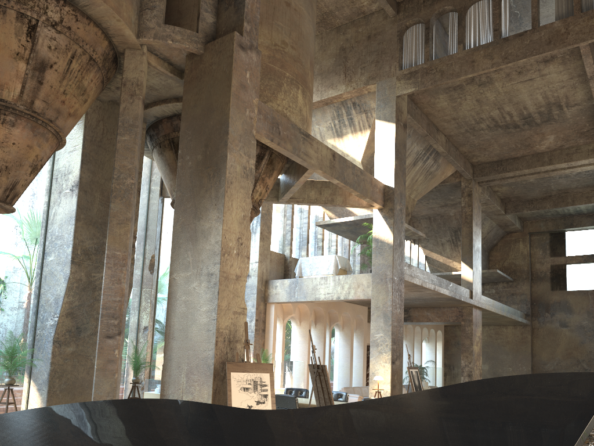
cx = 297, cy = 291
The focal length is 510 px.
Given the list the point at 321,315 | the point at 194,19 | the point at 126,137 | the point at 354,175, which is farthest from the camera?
the point at 321,315

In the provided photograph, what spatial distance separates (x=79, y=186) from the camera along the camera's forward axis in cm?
935

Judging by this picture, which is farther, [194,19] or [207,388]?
[194,19]

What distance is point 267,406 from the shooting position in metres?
6.94

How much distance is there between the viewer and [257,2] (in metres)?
8.15

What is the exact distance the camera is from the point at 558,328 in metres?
25.9

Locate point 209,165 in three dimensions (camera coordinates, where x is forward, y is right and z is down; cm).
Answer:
(765, -132, -189)

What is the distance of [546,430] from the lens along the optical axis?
61cm

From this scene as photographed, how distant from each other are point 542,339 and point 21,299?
3866 centimetres

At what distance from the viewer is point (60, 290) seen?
9.24 m

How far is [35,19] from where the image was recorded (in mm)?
6816

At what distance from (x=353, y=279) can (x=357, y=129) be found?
4773mm

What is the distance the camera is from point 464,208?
65.0 feet

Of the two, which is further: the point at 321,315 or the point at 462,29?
the point at 321,315

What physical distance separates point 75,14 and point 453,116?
39.6 feet

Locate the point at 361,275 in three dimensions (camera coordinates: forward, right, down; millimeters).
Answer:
(14201, 1786, -458)

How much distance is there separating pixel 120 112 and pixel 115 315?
3140mm

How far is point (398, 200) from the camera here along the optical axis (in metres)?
13.7

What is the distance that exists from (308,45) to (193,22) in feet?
8.54

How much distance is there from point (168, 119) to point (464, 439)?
35.2 feet

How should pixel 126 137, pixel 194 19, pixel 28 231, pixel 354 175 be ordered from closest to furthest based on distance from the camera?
pixel 126 137, pixel 194 19, pixel 354 175, pixel 28 231

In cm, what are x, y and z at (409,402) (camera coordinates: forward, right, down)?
(77, 17, 17)
